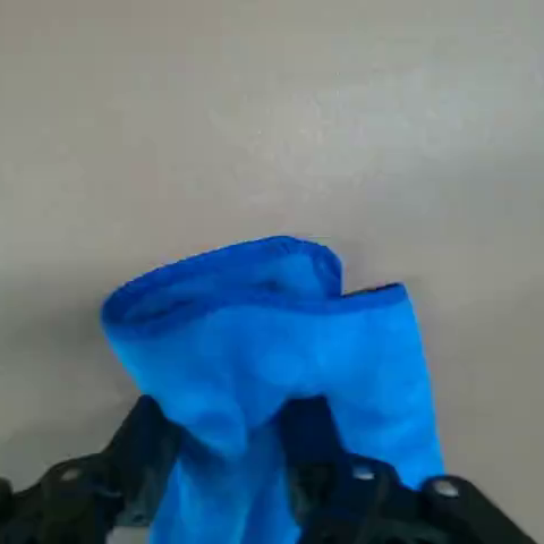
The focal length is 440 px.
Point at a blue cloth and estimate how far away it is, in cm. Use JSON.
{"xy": [237, 329], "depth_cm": 13.0}
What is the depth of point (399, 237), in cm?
16.9
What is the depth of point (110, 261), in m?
0.161
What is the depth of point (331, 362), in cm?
13.7
